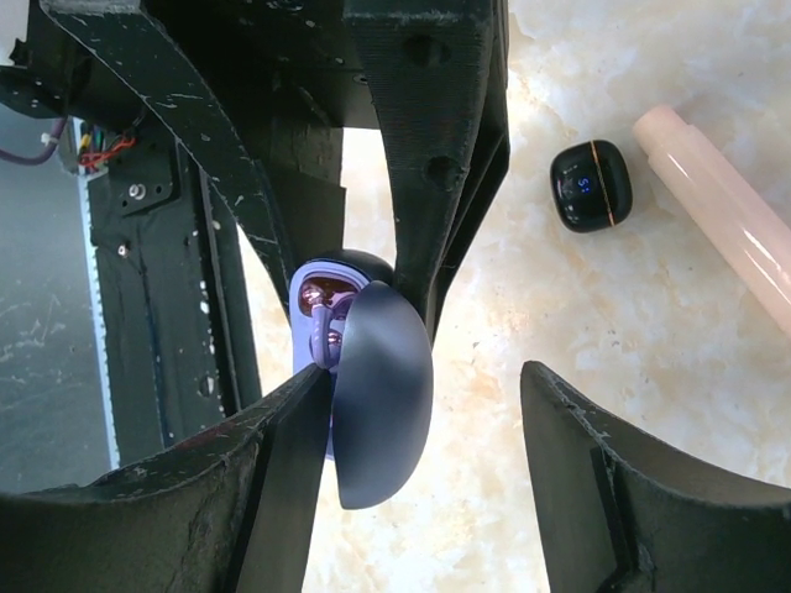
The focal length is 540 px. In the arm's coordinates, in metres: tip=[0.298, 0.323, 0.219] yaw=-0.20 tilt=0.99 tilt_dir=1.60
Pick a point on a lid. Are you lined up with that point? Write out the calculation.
Lid: at (383, 409)
Spot straight below the gripper: (426, 373)
Error right in the image ≈ -0.003 m
Error up in the image ≈ -0.008 m
Image right, in the arm's axes = (cos(yaw), sin(yaw)) = (cos(-0.20), sin(-0.20)) = (0.980, -0.199)
Image up, in the arm's axes = (-sin(yaw), cos(yaw)) = (0.199, 0.980)
Move = error right * image right + error up * image up = -0.003 * (0.980, -0.199) + (-0.008) * (0.199, 0.980) = (-0.005, -0.007) m
Target = tip + move = (0.298, 0.323) + (-0.005, -0.007) = (0.293, 0.316) m
Length of the move = sqrt((-0.005)^2 + (-0.007)^2) = 0.009 m
Lined up (within 0.02 m)? 0.009 < 0.02, so yes
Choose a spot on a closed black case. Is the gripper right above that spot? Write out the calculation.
Closed black case: at (591, 185)
Spot straight below the gripper: (426, 373)
Error right in the image ≈ 0.039 m
Error up in the image ≈ 0.102 m
Image right, in the arm's axes = (cos(yaw), sin(yaw)) = (cos(-0.20), sin(-0.20)) = (0.980, -0.199)
Image up, in the arm's axes = (-sin(yaw), cos(yaw)) = (0.199, 0.980)
Move = error right * image right + error up * image up = 0.039 * (0.980, -0.199) + 0.102 * (0.199, 0.980) = (0.059, 0.092) m
Target = tip + move = (0.298, 0.323) + (0.059, 0.092) = (0.357, 0.415) m
Length of the move = sqrt(0.059^2 + 0.092^2) = 0.109 m
Lined up (within 0.02 m)? 0.109 >= 0.02, so no
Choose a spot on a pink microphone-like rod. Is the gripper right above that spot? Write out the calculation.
Pink microphone-like rod: at (781, 297)
Spot straight below the gripper: (426, 373)
Error right in the image ≈ 0.132 m
Error up in the image ≈ 0.034 m
Image right, in the arm's axes = (cos(yaw), sin(yaw)) = (cos(-0.20), sin(-0.20)) = (0.980, -0.199)
Image up, in the arm's axes = (-sin(yaw), cos(yaw)) = (0.199, 0.980)
Move = error right * image right + error up * image up = 0.132 * (0.980, -0.199) + 0.034 * (0.199, 0.980) = (0.136, 0.007) m
Target = tip + move = (0.298, 0.323) + (0.136, 0.007) = (0.434, 0.330) m
Length of the move = sqrt(0.136^2 + 0.007^2) = 0.136 m
Lined up (within 0.02 m)? 0.136 >= 0.02, so no
